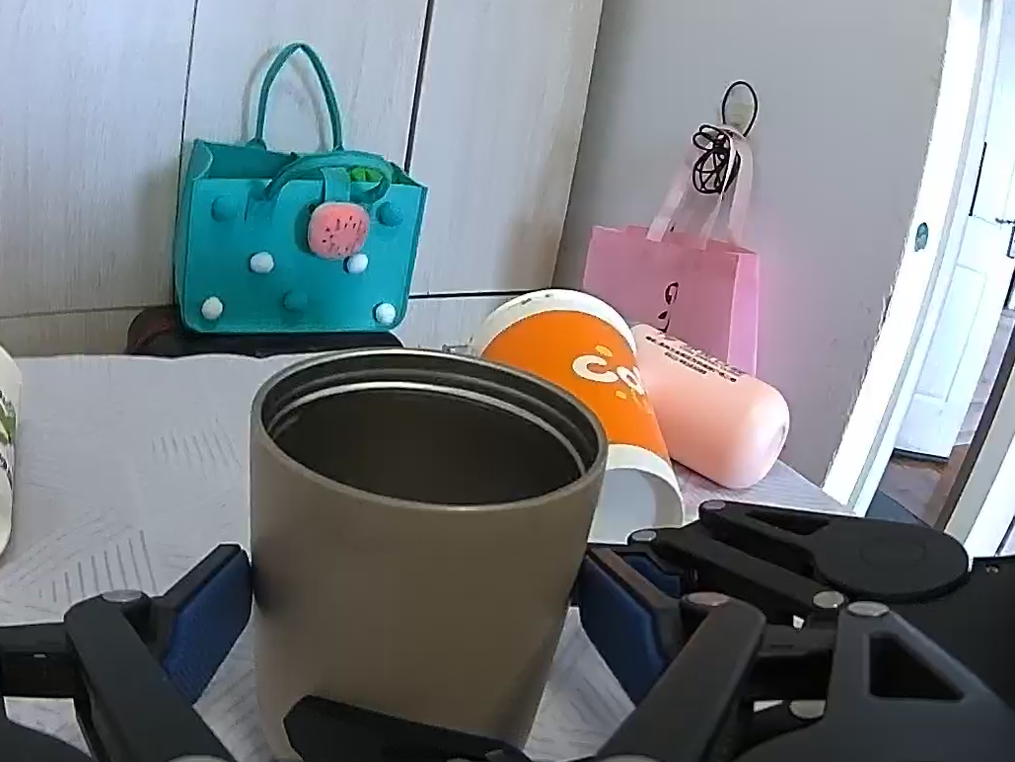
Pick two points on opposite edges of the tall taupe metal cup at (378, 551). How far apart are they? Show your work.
Physical span ≈ 6.5 cm
Edges: (253, 557), (585, 542)
Span in the image = sqrt((585 - 253)^2 + (557 - 542)^2) = 332 px
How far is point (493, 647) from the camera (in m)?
0.133
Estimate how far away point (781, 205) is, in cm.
90.2
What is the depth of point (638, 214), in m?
1.175
